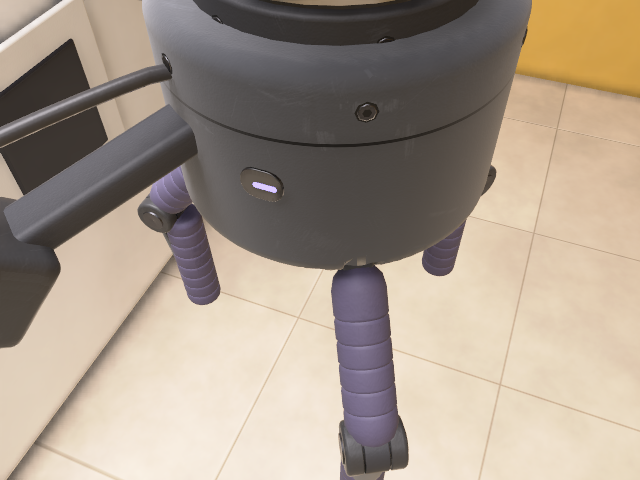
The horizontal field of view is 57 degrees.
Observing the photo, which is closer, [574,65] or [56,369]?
[56,369]

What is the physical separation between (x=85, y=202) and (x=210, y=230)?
4.633 feet

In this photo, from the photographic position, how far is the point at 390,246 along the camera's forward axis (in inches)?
5.26

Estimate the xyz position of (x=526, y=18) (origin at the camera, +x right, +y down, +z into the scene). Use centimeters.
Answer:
(4.0, -4.3, 11.6)

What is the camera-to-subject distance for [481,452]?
1.122 m

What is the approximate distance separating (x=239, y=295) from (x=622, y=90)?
1.375 meters

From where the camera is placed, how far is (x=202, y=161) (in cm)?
12.8

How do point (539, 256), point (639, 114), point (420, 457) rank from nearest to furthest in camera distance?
point (420, 457)
point (539, 256)
point (639, 114)

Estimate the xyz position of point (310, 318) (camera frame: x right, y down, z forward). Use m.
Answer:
(-0.021, 0.176, 1.329)

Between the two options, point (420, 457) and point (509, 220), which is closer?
point (420, 457)

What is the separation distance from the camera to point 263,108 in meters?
0.107

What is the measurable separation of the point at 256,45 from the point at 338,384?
45.82 inches

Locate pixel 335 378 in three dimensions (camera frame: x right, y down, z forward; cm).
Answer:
(3.2, 28.7, 122.9)

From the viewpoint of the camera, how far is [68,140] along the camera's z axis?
0.963 meters

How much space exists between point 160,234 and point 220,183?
1.275 meters

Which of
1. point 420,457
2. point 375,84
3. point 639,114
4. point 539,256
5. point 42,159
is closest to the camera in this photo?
point 375,84

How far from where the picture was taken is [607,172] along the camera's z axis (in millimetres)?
1635

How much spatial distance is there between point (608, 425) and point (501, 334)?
0.873 ft

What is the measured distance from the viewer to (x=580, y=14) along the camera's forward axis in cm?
175.3

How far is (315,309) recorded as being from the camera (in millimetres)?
1345

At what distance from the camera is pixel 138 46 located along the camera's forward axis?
1098 mm

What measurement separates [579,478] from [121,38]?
1.145 metres

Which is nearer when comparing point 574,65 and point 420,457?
point 420,457
